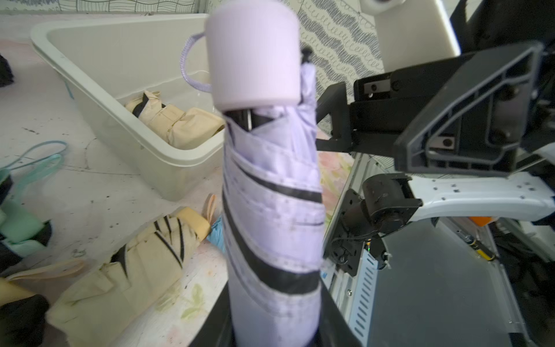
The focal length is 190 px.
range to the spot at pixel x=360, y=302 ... 35 centimeters
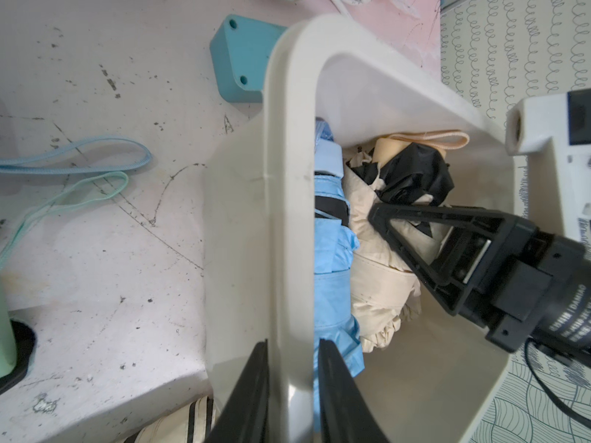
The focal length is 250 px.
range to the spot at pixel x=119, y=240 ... 17 centimeters
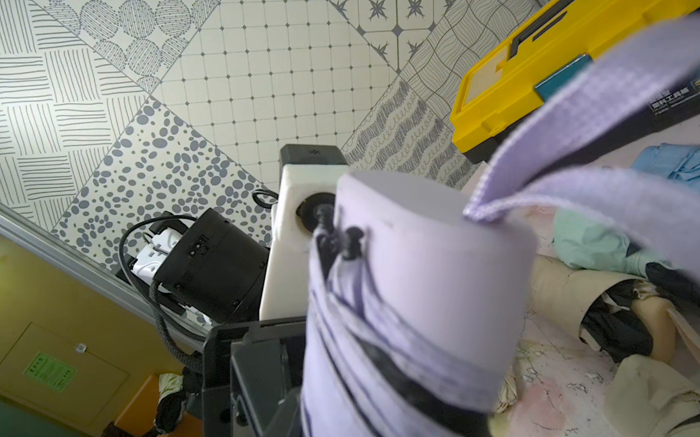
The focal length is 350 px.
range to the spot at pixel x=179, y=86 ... 66 centimeters
